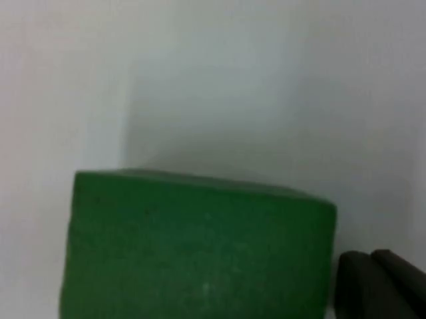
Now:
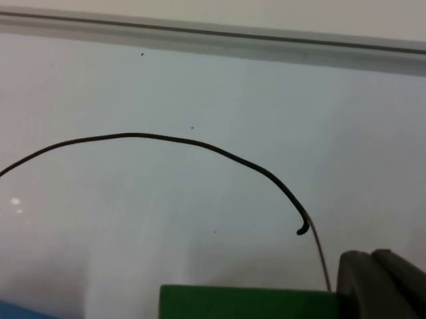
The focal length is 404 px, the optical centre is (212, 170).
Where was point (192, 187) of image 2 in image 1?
out of view
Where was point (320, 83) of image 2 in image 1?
out of view
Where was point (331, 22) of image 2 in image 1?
out of view
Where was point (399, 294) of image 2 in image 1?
on the gripper
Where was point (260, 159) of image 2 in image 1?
out of view
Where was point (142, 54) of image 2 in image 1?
out of view
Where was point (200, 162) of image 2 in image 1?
out of view
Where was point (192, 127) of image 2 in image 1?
out of view
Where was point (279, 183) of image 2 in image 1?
out of view
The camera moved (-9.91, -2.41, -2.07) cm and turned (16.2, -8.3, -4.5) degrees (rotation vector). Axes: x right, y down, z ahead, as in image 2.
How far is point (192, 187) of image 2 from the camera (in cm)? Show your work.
Match in image 1: out of view, so can't triangulate
Depth by eye ≈ 18.6 cm
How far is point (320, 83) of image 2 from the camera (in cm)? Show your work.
Match in image 1: out of view, so can't triangulate
Depth by eye ≈ 19.3 cm
